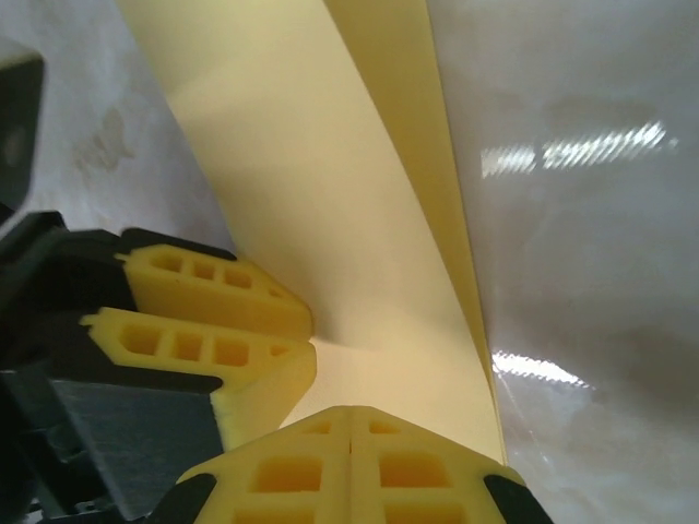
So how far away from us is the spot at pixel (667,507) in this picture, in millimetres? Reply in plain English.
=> The camera sees the spot at pixel (667,507) at a depth of 93 millimetres.
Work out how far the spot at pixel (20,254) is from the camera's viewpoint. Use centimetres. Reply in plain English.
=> The range from the camera to the spot at pixel (20,254) is 12.3 centimetres.
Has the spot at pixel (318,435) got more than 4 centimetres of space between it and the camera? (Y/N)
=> Y
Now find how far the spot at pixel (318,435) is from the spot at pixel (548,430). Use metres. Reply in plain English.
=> Measured in 3D, the distance from the spot at pixel (548,430) to the spot at pixel (318,435) is 0.063 metres.
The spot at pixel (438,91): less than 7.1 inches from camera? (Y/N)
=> Y
